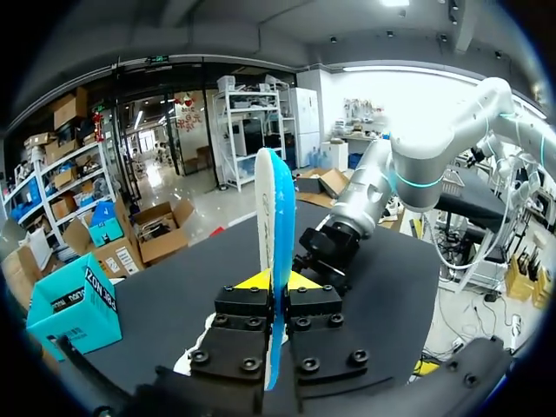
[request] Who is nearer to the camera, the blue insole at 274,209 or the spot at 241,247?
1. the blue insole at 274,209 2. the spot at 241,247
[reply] 1
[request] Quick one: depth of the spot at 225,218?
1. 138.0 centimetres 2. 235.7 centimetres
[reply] 2
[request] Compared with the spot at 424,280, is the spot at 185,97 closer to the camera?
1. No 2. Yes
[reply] 1
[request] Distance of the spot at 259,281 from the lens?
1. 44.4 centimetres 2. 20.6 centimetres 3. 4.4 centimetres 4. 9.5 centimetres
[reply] 4
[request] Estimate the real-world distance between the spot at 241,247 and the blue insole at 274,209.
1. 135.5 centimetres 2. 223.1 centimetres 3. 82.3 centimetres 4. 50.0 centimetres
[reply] 4
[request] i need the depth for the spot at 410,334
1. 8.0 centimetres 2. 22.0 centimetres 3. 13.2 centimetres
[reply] 2
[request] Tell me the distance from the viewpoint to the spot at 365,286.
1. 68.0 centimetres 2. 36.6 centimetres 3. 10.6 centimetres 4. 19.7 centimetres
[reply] 2
